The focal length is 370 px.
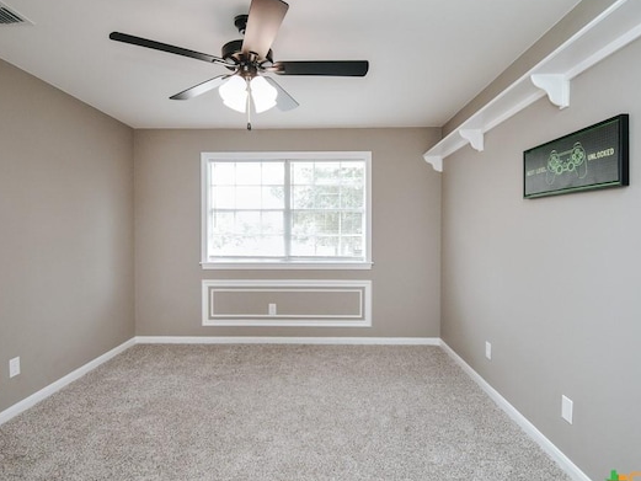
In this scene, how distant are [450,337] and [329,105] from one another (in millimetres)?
2672

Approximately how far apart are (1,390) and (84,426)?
0.65m

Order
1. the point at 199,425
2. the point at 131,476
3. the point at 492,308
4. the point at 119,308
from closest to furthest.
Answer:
the point at 131,476
the point at 199,425
the point at 492,308
the point at 119,308

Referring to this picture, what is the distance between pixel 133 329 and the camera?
4257 mm

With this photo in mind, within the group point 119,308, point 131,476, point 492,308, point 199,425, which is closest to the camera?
point 131,476

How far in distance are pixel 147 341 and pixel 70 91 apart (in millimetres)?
2719

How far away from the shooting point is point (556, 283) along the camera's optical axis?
212 centimetres

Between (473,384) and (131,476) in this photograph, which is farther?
(473,384)

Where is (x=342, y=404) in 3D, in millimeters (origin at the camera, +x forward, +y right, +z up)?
(2774, 167, -1244)

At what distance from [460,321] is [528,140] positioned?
1.89m

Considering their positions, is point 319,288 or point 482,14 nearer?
point 482,14

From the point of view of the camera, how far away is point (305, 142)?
14.0 ft

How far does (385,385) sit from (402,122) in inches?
106

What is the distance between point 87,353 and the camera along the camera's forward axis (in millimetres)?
3428

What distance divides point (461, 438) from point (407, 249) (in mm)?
2249

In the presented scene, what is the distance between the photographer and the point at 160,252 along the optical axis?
4.29m

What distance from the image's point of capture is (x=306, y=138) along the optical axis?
13.9 feet

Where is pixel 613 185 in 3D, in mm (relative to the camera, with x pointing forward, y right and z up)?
(1654, 1310, 248)

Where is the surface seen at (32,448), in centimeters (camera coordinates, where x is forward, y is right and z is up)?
(219, -175, -126)

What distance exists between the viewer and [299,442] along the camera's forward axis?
7.44 ft

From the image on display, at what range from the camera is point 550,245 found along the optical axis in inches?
85.5

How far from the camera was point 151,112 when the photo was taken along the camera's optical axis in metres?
3.68

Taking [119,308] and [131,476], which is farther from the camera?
[119,308]
